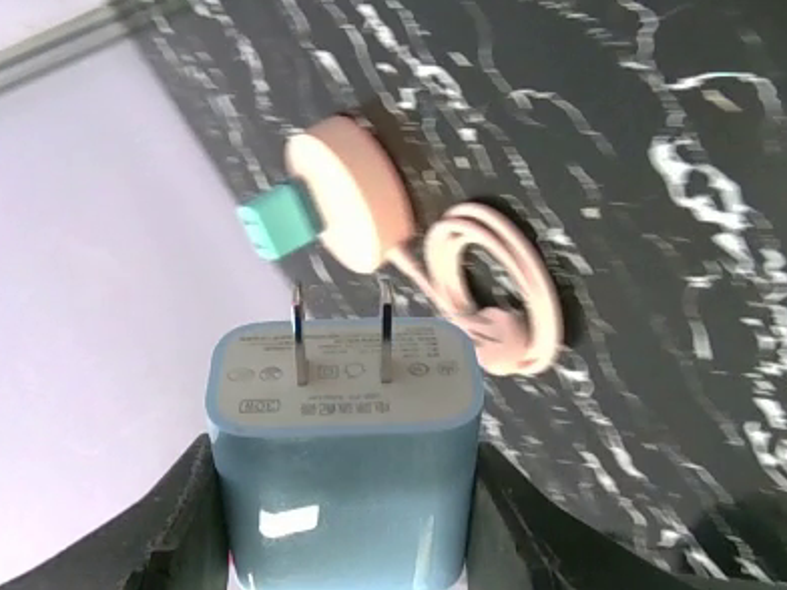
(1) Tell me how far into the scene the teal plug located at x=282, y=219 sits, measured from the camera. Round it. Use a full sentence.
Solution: In this image, the depth of the teal plug located at x=282, y=219 is roughly 52 centimetres.
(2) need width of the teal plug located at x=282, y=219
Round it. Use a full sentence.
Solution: The physical width of the teal plug located at x=282, y=219 comes out to 5 centimetres.
